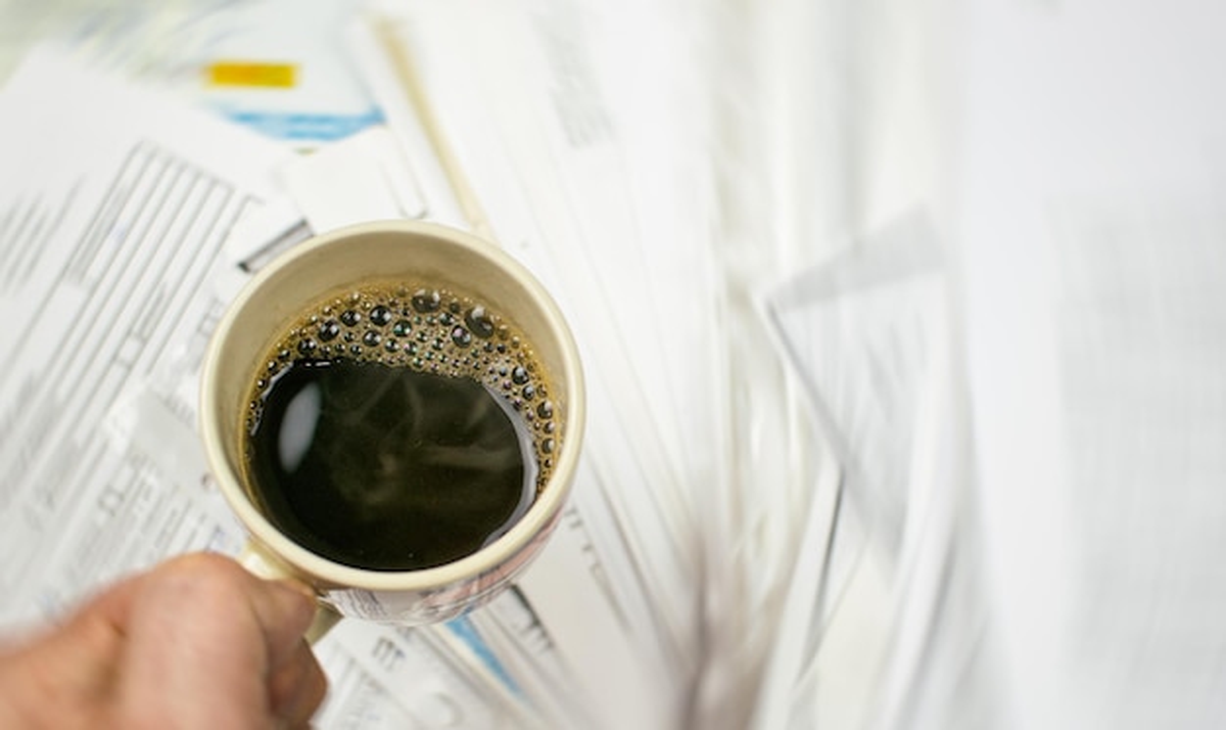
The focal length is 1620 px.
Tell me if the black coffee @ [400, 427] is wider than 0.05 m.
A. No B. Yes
B
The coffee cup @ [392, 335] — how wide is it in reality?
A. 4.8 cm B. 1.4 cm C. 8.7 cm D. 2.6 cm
C
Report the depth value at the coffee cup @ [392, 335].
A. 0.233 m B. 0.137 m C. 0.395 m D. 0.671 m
C
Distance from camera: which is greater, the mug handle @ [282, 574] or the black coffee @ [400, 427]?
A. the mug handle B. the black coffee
B
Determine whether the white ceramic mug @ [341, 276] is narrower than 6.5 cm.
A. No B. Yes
A
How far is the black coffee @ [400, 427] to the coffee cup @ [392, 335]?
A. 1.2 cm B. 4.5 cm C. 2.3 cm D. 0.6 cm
C
